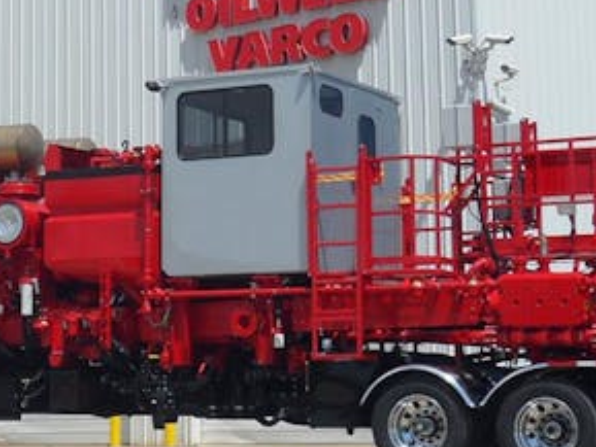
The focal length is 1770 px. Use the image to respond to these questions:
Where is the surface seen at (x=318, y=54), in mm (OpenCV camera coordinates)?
(356, -2927, 30812)

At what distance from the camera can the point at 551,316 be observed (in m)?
18.9

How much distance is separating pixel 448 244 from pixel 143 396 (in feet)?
13.2

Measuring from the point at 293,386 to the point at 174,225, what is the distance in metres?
2.32

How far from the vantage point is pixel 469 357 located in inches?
791

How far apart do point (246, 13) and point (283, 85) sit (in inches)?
465

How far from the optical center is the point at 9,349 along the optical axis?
72.4ft

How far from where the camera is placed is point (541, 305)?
1896cm

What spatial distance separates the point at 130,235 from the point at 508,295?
14.9ft

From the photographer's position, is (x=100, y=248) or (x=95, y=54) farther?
(x=95, y=54)

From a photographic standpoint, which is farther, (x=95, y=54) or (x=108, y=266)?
(x=95, y=54)

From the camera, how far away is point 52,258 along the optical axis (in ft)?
69.4

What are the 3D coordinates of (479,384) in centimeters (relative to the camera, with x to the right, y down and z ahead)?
(191, 170, 1918)

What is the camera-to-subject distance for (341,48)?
30.4m

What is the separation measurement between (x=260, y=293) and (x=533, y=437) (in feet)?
11.3

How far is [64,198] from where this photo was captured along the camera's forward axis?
21277mm

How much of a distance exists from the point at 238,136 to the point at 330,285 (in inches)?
79.5

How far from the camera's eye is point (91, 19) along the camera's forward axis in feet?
112

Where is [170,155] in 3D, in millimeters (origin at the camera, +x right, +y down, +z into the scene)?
(-1470, -784, 20431)

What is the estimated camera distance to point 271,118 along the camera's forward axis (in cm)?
2001

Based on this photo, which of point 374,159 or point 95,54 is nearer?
point 374,159
